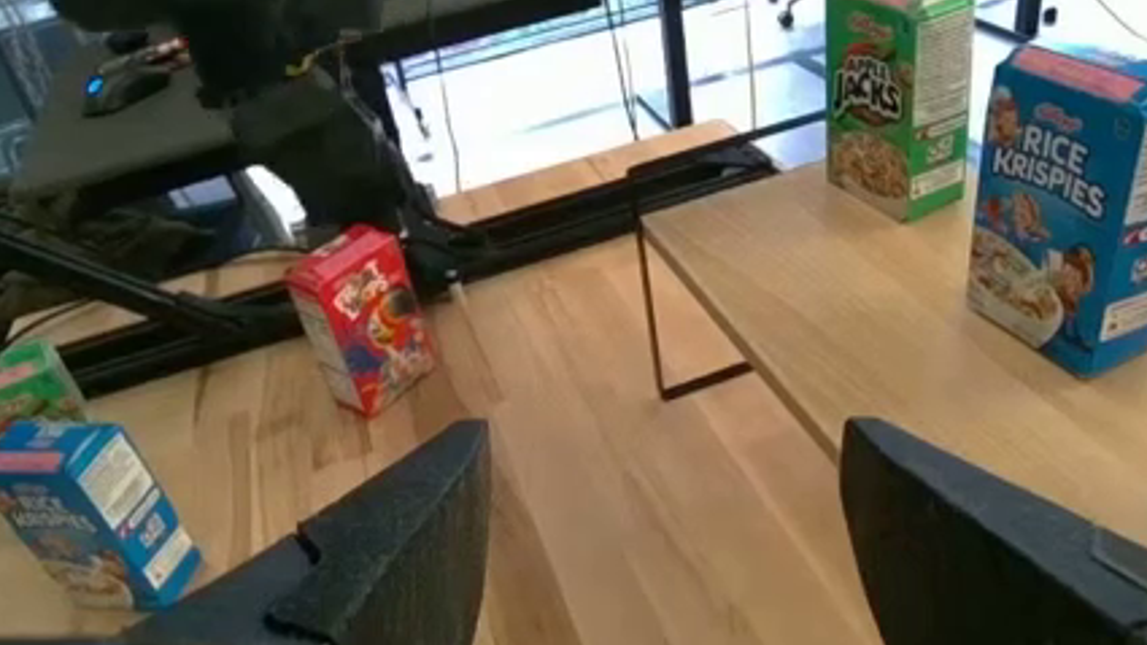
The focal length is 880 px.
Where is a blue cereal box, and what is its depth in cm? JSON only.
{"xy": [1102, 122], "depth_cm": 32.2}
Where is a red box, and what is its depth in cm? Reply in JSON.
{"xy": [352, 290], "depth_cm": 61.4}
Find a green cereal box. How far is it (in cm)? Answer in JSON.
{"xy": [897, 22], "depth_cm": 44.0}
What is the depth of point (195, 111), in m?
1.10
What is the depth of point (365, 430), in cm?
64.8
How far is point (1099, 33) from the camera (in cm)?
306.8
